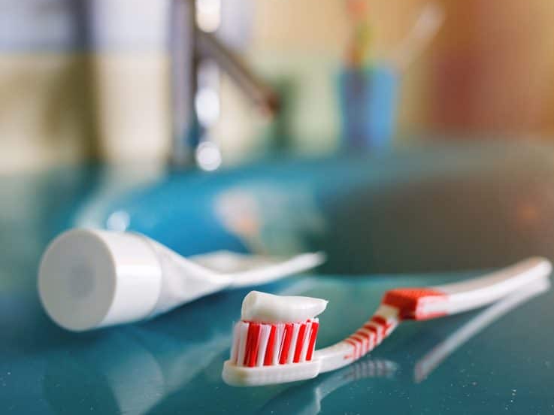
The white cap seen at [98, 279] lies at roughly 0.36m from the camera.
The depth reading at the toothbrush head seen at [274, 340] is 0.32m.
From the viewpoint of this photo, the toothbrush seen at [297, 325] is 0.33m away.
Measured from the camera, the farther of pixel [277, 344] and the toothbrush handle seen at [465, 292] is the toothbrush handle seen at [465, 292].
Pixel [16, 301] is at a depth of 0.42m.
